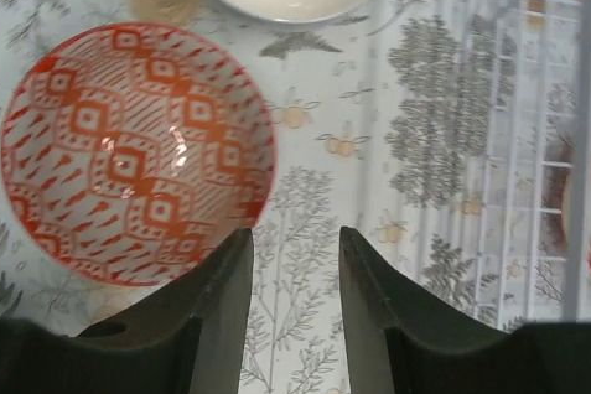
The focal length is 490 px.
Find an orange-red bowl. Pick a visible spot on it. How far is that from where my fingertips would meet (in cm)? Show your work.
Where the fingertips would meet: at (294, 239), depth ≈ 14.9 cm
Orange-red bowl: at (138, 153), depth ≈ 25.9 cm
Forward = object depth - fingertip depth = 25.9 - 14.9 = 11.0 cm
Right of the fingertips ≈ -8.4 cm
Down from the fingertips ≈ -3.2 cm
Straight-line distance = √(forward² + right² + down²) = √(11.0² + (-8.4)² + (-3.2)²) = 14.2 cm
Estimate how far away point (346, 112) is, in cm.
29.5
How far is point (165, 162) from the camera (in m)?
0.262
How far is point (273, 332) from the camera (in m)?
0.286
